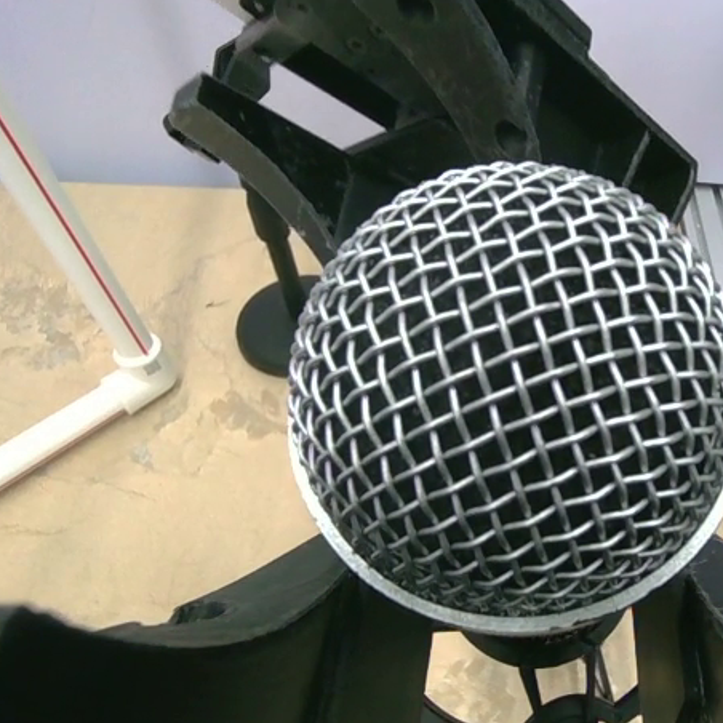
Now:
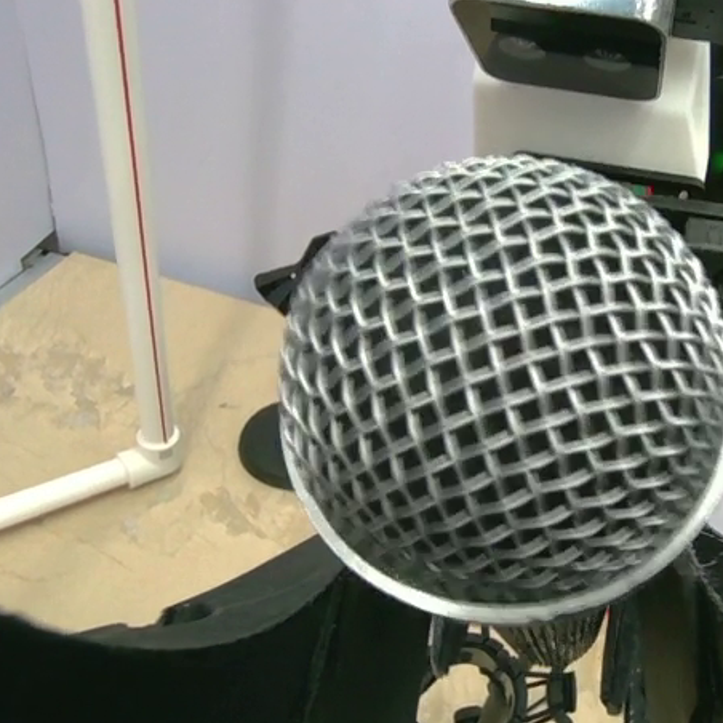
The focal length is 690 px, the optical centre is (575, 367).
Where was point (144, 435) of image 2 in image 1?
[121, 353]
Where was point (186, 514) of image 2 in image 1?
[199, 428]
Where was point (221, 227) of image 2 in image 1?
[148, 106]
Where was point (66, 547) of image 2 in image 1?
[78, 492]
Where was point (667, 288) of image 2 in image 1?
moved
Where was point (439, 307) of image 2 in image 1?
moved
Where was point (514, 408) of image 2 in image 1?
moved
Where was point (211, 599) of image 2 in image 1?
on the gripper
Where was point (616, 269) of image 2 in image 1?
moved
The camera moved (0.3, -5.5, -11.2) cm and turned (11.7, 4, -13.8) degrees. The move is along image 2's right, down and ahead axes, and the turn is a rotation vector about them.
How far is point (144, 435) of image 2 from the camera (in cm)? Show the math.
Match in image 1: (121, 353)
Lens distortion: small
With the camera's turn undone = (121, 353) rotated by (-11.7, -4, 13.8) degrees = (49, 376)
Disparity in x = 49 - 144 = -95 px
Pixels from centre = 49 - 575 = -526 px
Depth = (focal length * move right - pixels from centre * move ahead) / disparity = (690 * 0.3 - (-526) * (-11.2)) / (-95) = (207 - 5891.2) / (-95) = -5684.2 / (-95) = 59.8 cm
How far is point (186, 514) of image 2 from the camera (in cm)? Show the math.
Match in image 1: (199, 428)
Lens distortion: small
With the camera's turn undone = (199, 428) rotated by (-11.7, -4, 13.8) degrees = (101, 473)
Disparity in x = 101 - 186 = -85 px
Pixels from centre = 101 - 575 = -474 px
Depth = (focal length * move right - pixels from centre * move ahead) / disparity = (690 * 0.3 - (-474) * (-11.2)) / (-85) = (207 - 5308.8) / (-85) = -5101.8 / (-85) = 60.0 cm
